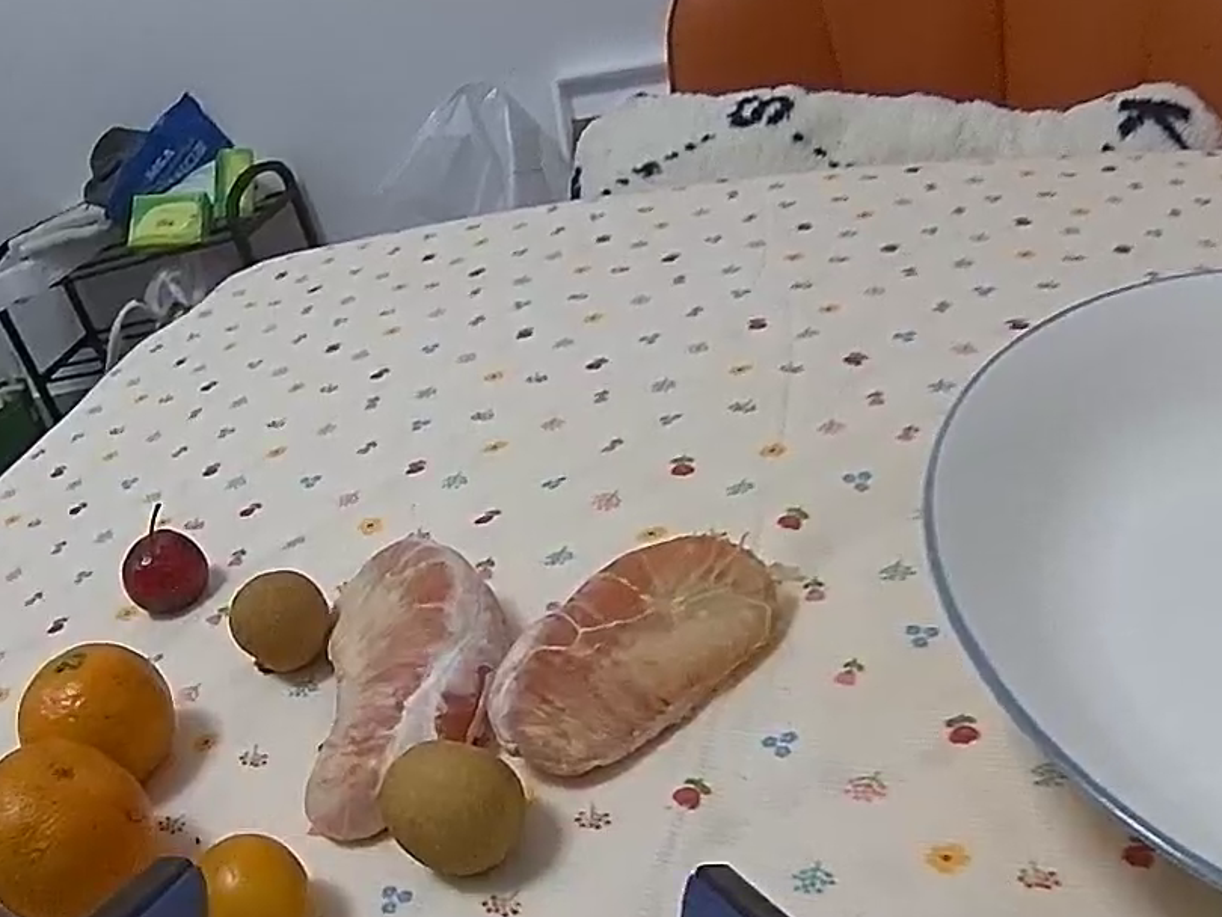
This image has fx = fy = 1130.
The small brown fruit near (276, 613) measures 2.6 centimeters across.
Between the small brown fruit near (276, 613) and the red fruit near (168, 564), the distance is 6.1 centimeters.
